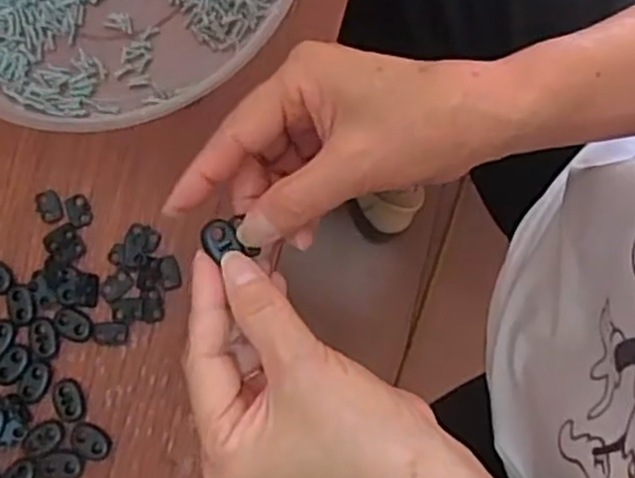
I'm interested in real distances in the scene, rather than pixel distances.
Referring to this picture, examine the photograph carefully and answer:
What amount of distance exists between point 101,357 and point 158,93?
5.83 inches

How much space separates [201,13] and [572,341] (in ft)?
0.888

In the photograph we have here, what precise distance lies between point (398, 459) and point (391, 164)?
11.0 centimetres

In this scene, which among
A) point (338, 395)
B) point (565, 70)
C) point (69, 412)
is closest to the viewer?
point (338, 395)

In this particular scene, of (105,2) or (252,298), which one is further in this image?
(105,2)

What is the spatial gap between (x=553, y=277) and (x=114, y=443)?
0.812 ft

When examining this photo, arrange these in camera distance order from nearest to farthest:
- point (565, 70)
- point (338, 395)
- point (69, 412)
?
point (338, 395), point (565, 70), point (69, 412)

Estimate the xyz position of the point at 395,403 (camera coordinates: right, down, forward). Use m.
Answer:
(0.029, 0.060, 0.282)

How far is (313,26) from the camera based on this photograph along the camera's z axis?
439 millimetres

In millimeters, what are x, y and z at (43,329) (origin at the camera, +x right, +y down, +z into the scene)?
(-146, 47, 403)

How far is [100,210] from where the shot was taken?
417mm

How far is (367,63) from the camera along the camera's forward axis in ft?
0.970

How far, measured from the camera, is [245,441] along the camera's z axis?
282 millimetres

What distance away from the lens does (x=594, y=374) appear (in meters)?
0.354

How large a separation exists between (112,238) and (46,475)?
0.126 m

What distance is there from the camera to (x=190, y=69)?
0.422 metres

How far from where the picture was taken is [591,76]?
0.313 m

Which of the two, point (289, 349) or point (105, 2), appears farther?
point (105, 2)

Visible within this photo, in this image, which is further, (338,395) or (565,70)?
(565,70)

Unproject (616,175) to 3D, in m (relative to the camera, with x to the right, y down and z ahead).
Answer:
(0.137, -0.030, 0.339)

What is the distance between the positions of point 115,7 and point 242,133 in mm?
182

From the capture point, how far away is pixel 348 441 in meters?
0.272

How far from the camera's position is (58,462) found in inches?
15.45
